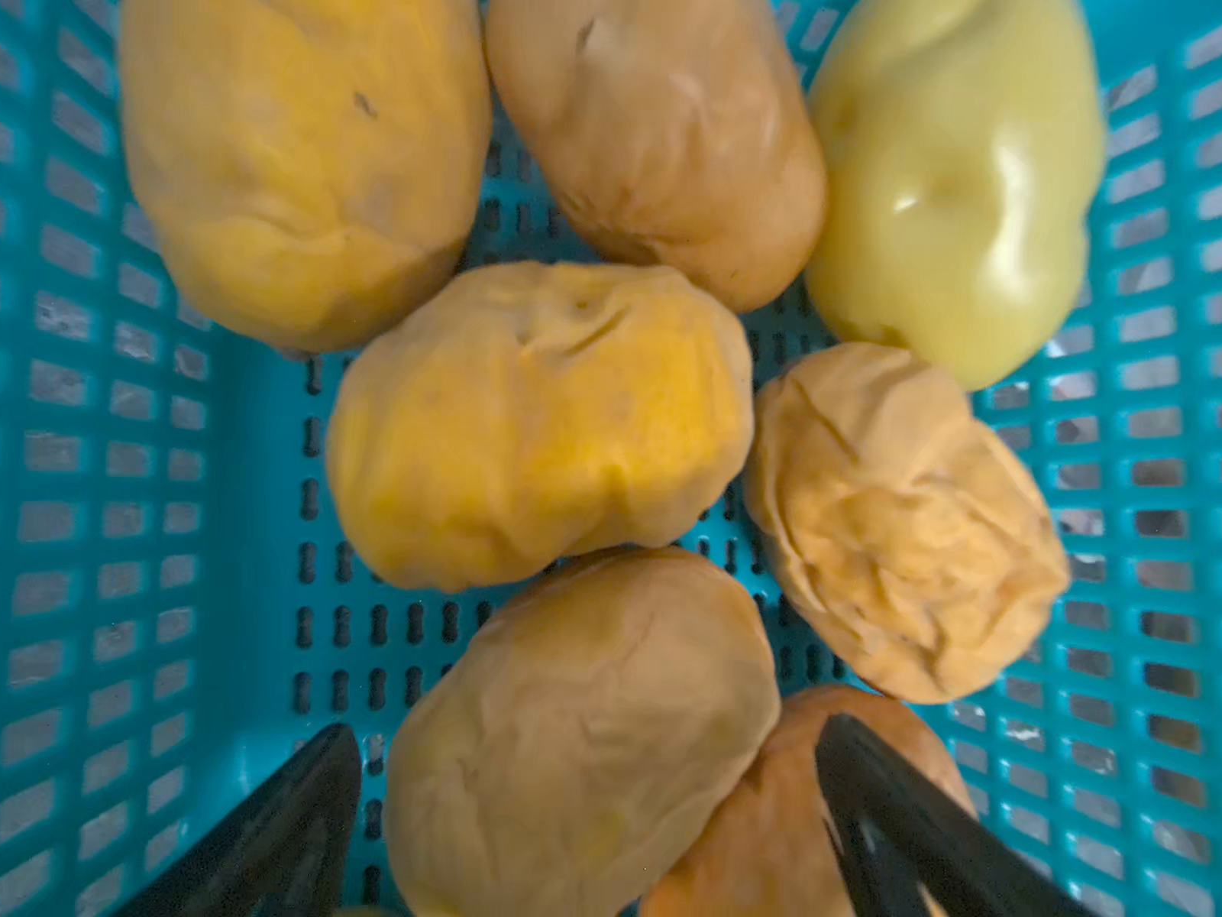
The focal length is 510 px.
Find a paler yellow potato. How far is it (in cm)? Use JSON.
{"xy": [539, 428], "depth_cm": 8.0}
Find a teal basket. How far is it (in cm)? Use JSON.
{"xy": [127, 616], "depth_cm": 10.0}
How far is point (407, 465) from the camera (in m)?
0.077
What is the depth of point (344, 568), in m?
0.136
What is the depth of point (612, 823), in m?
0.090
